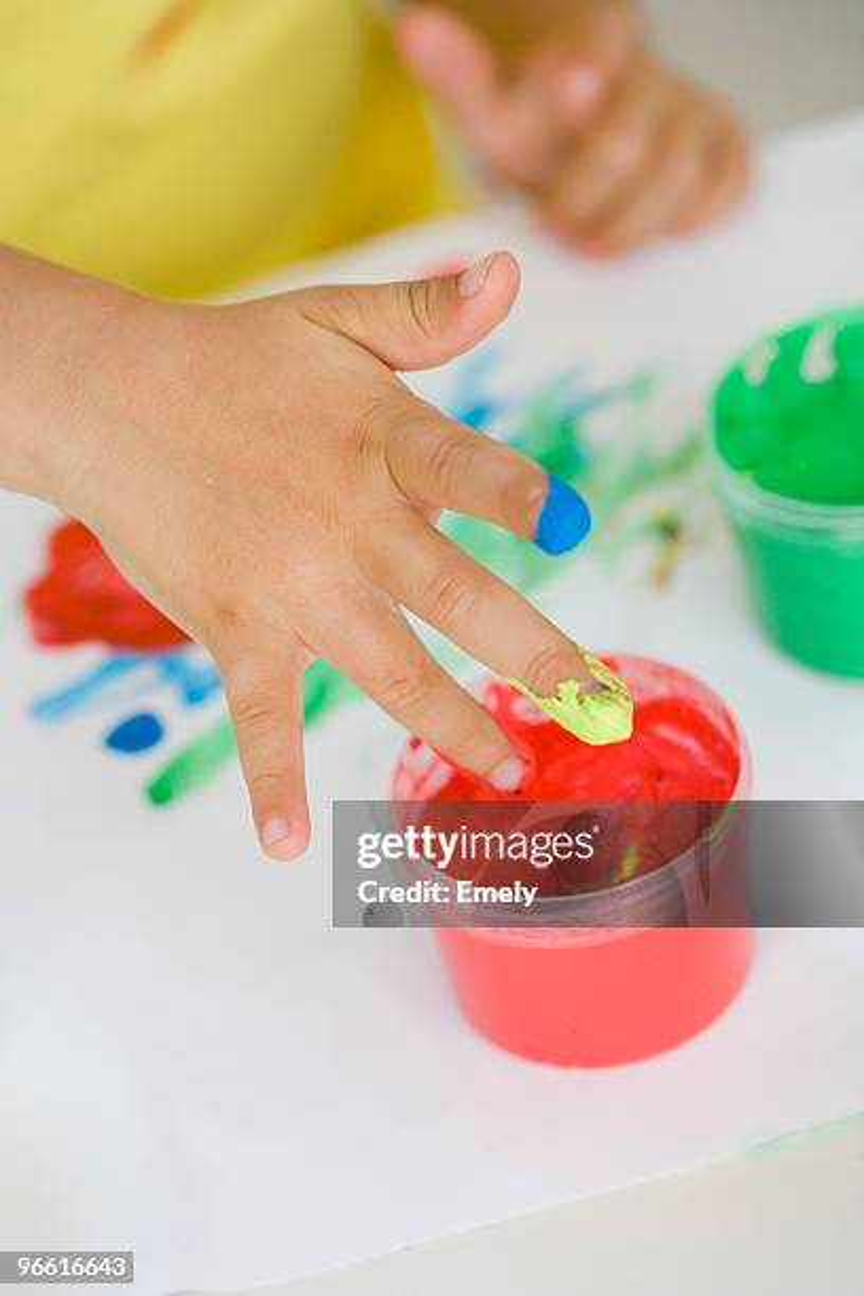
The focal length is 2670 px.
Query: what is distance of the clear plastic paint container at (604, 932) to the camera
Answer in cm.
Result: Looks like 46.4 centimetres.
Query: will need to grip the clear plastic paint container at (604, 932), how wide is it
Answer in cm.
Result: About 6.9 centimetres, judging by the image.
